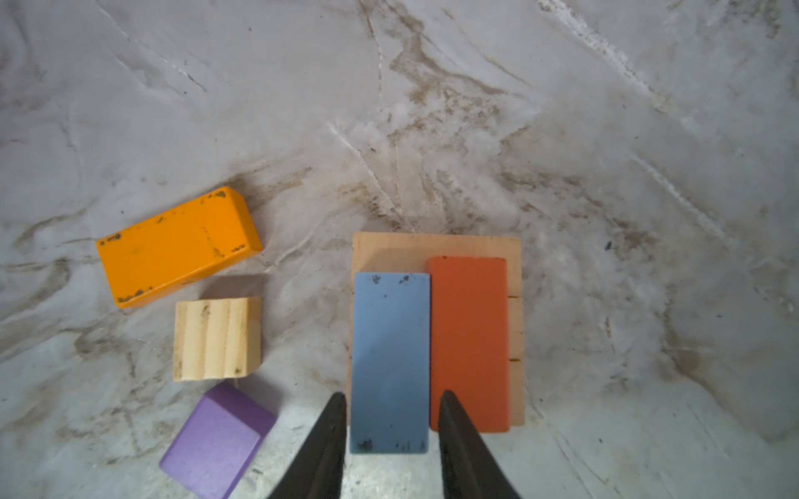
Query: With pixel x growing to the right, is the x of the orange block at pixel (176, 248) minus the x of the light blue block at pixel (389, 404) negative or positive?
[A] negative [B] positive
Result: A
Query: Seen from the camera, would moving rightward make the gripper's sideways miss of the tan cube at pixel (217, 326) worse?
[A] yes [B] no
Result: A
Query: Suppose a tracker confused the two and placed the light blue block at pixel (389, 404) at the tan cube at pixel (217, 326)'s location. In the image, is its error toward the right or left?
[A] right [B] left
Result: B
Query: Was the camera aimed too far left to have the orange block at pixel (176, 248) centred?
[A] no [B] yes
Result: A
